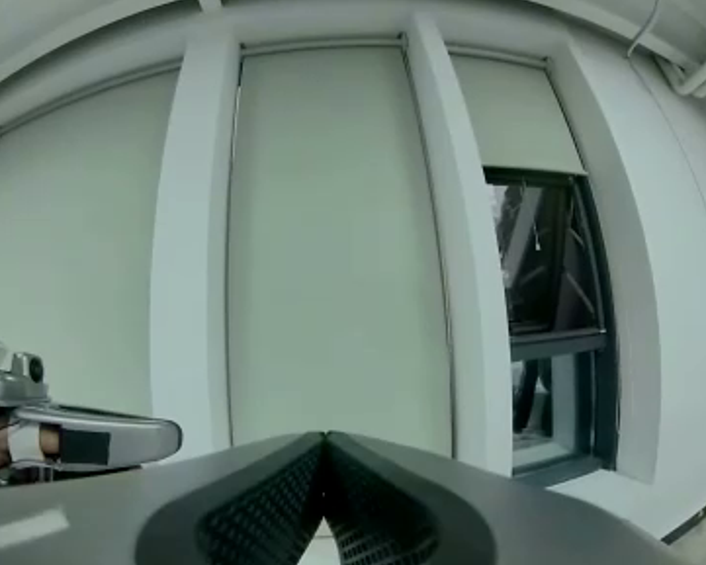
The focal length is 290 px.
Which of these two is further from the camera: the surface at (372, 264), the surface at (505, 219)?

the surface at (505, 219)

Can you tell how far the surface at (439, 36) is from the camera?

105.5 cm

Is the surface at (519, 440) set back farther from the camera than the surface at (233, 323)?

yes

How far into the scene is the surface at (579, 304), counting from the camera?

126.6 cm

